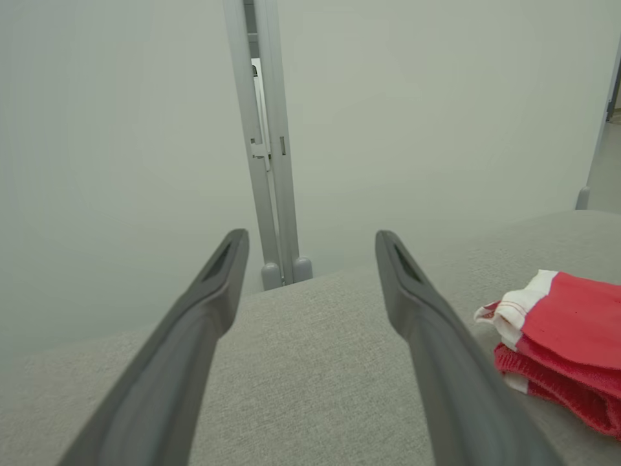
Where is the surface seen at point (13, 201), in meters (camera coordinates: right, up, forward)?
(-0.467, 0.049, 0.468)

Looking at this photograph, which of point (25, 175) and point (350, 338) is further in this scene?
point (25, 175)

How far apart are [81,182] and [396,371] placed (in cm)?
53.7

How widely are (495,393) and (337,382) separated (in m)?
0.201

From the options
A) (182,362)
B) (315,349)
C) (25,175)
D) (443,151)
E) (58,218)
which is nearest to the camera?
(182,362)

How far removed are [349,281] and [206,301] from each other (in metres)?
0.319

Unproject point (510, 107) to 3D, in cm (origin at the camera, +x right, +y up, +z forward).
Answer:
(46.1, 29.0, 71.9)

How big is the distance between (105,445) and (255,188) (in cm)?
57.1

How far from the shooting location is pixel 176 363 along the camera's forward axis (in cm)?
6.2

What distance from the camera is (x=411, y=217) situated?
74.1 centimetres

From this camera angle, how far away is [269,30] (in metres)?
0.503

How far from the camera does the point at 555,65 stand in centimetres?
71.4

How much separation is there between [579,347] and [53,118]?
0.658 m

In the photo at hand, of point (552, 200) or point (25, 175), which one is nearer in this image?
point (25, 175)

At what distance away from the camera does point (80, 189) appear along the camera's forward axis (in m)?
0.497

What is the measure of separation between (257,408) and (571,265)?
0.379m

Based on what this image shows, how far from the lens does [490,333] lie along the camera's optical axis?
27.5cm

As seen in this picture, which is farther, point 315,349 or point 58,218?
point 58,218

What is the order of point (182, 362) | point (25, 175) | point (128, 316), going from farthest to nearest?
point (128, 316)
point (25, 175)
point (182, 362)

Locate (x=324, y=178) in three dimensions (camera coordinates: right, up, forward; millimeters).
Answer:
(28, 111, 632)

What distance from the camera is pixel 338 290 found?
14.28 inches

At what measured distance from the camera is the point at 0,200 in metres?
0.461

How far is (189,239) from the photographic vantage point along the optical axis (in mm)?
592
